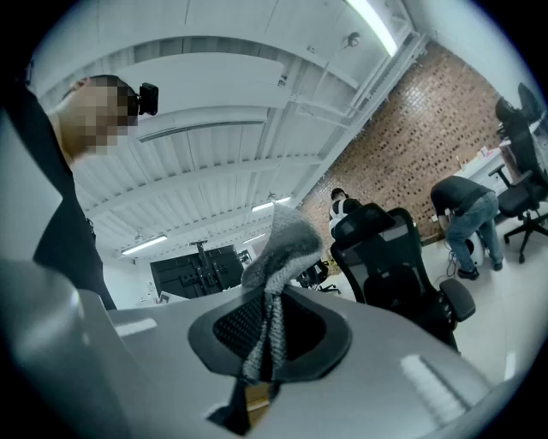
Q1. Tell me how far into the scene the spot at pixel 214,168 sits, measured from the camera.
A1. 198 centimetres

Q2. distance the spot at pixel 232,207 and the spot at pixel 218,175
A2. 150 centimetres

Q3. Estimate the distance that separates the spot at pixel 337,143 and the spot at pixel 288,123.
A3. 132 centimetres

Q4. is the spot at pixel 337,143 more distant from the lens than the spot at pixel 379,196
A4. yes

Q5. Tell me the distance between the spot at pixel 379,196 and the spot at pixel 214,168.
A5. 312 centimetres

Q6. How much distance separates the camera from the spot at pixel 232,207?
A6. 345 centimetres

